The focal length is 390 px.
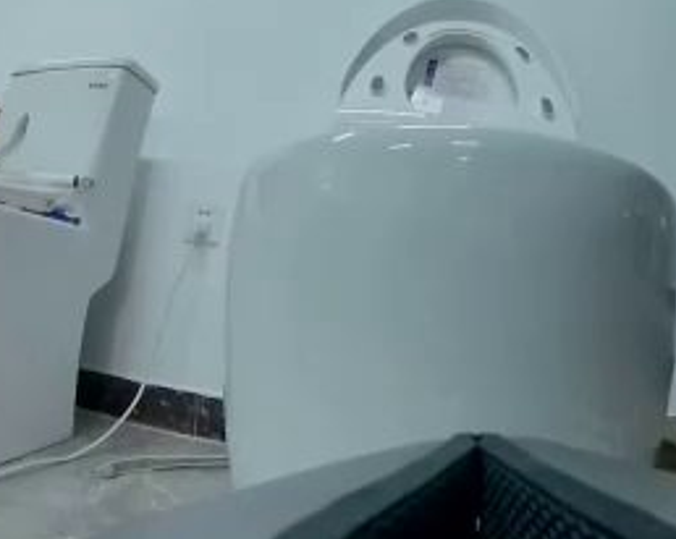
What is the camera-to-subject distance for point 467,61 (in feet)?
2.35

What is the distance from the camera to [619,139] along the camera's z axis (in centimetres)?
71.9

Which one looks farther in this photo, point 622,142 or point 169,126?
point 169,126

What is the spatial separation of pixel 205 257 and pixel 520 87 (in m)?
0.70

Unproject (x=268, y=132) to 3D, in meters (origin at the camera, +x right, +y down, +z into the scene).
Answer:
(-0.157, -0.291, 0.853)

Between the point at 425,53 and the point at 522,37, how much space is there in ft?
0.72

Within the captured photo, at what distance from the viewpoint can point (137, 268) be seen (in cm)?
87.9

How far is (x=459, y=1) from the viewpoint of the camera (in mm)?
739

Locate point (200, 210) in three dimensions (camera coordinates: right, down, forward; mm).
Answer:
(-293, -121, 862)

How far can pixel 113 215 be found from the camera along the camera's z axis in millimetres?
769

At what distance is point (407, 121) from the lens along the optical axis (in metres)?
0.58

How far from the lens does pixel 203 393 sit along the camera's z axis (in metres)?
0.82

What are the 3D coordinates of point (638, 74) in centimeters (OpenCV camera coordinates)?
(71.1, -49.4, 71.9)

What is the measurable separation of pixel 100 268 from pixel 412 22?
772mm

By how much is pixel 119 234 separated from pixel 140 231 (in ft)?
0.30

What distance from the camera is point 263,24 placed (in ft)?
2.91

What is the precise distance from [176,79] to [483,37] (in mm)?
709

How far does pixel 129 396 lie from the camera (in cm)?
85.1

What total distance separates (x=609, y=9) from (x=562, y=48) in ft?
0.73
